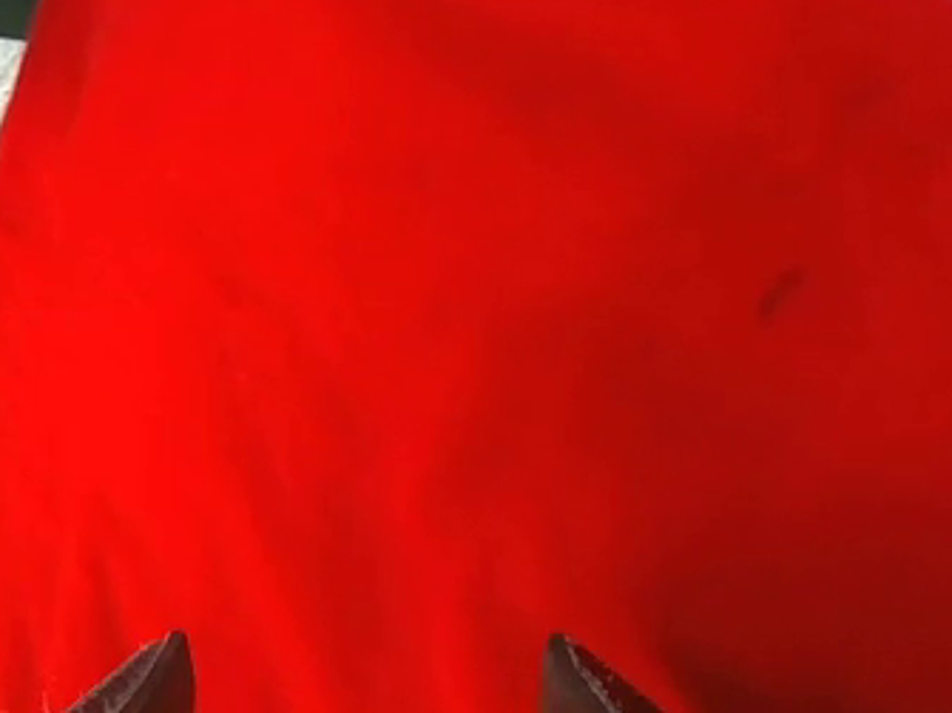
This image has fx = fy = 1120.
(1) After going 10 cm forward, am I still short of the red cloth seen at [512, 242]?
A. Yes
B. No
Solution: B. No
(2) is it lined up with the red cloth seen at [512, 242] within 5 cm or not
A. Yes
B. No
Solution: A. Yes
